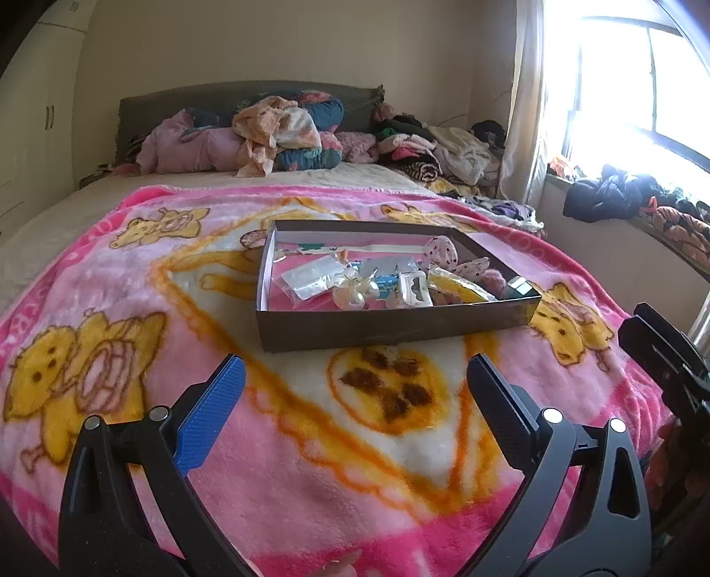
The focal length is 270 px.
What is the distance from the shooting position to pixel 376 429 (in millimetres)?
163

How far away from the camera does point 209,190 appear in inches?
24.53

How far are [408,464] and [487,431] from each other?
2.78 inches

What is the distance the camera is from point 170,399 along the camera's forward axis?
15.0 cm

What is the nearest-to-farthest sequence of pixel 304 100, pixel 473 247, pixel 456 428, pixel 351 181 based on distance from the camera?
1. pixel 456 428
2. pixel 473 247
3. pixel 351 181
4. pixel 304 100

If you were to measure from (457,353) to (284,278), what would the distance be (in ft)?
0.597

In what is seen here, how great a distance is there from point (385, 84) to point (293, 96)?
112.7 centimetres

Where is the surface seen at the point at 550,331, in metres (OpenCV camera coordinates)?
(0.238, 0.059, 0.266)

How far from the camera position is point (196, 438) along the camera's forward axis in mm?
64

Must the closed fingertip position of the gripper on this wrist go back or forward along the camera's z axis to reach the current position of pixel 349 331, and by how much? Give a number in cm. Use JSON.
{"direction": "forward", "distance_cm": 8.7}

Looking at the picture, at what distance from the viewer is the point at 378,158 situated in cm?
173.2

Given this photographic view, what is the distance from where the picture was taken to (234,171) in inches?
42.49

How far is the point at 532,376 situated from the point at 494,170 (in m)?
1.819

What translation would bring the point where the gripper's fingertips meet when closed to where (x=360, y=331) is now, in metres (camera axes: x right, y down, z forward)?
(0.005, 0.005, 0.089)

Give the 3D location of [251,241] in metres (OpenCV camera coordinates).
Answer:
(-0.158, -0.063, 0.398)

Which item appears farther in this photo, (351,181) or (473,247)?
(351,181)

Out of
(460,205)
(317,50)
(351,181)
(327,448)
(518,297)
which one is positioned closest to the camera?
(327,448)

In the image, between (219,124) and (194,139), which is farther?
(219,124)

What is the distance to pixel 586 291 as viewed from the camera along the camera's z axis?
37.1 cm

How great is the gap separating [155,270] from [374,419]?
31.8 cm

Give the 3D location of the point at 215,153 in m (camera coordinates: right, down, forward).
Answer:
(-0.633, -0.588, 1.032)

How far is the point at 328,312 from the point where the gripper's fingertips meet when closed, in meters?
0.077

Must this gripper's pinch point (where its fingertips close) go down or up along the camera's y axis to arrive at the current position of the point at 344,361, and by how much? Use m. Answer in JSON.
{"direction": "down", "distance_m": 0.027}

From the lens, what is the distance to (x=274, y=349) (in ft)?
0.697

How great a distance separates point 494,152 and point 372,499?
86.12 inches

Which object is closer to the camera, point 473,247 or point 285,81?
point 473,247

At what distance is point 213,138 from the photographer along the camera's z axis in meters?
1.007
